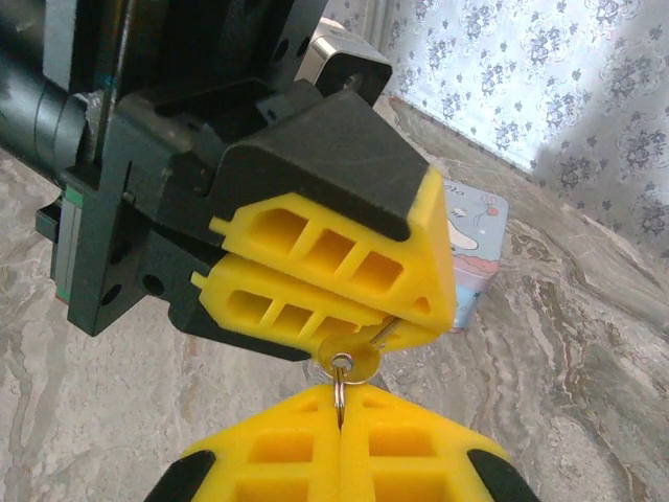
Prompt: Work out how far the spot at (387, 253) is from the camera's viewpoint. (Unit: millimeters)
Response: From the lens, the spot at (387, 253) is about 85mm away.

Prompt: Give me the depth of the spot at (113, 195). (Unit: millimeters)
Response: The camera is separated from the spot at (113, 195) by 80mm.

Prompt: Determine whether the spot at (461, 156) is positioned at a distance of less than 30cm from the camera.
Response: No

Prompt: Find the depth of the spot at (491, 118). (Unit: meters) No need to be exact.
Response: The distance between the lens and the spot at (491, 118) is 0.64m.

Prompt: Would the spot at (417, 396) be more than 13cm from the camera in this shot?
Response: Yes

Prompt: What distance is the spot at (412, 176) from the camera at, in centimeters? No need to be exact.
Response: The distance from the camera to the spot at (412, 176) is 10cm.

